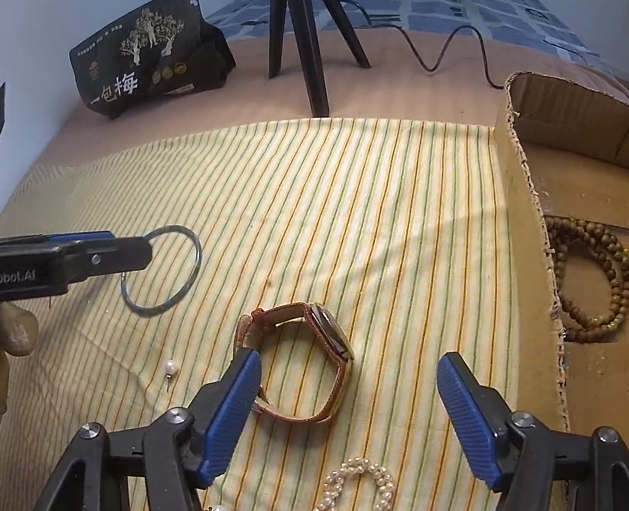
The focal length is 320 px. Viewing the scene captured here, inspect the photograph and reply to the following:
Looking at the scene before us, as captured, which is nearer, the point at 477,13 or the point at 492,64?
the point at 492,64

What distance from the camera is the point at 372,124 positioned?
241 mm

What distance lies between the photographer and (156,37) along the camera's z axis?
0.29 m

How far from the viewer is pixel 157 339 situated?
0.585ft

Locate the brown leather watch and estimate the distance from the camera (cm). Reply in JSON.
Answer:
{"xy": [299, 362], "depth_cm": 15.6}

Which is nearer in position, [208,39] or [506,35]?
[208,39]

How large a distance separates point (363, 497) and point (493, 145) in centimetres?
24.9

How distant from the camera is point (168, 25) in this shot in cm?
28.1

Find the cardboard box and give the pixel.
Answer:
(525, 157)

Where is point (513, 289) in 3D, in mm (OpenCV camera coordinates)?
(109, 18, 151)

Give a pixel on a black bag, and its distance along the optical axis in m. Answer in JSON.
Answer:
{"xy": [145, 53], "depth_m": 0.303}

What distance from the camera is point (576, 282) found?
140 mm

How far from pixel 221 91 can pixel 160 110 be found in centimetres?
8.8

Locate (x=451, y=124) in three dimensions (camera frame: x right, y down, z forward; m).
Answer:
(0.108, -0.108, 0.228)

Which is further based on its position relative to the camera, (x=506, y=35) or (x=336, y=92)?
(x=506, y=35)

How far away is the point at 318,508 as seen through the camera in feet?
0.38

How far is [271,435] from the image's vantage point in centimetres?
13.9

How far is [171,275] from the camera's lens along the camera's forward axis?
201 mm

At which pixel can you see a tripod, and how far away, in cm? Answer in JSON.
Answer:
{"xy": [299, 16], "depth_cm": 22.2}

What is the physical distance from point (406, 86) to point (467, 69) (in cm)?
9.0

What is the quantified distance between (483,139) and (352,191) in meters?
0.12
